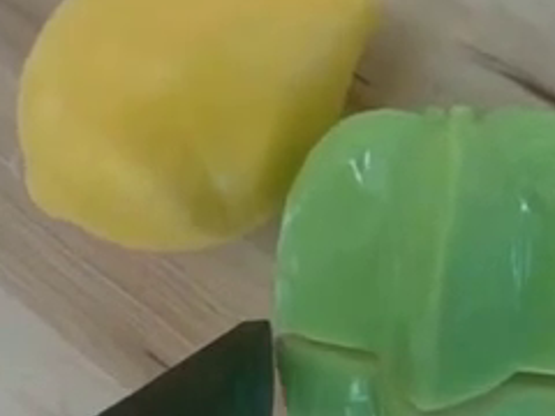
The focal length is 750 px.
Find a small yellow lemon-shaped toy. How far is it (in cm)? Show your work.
Location: (183, 98)
Edges: (19, 100), (348, 100)
Apparent size = 348 - 19 = 329 px
Real size ~ 4.7 cm
Depth = focal length * real size / apparent size = 750 * 4.7 / 329 = 10.7 cm
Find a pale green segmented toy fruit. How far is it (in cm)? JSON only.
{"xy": [463, 340], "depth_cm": 8.6}
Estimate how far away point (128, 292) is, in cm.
15.2
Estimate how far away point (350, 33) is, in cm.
10.8
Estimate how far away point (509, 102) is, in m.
0.120
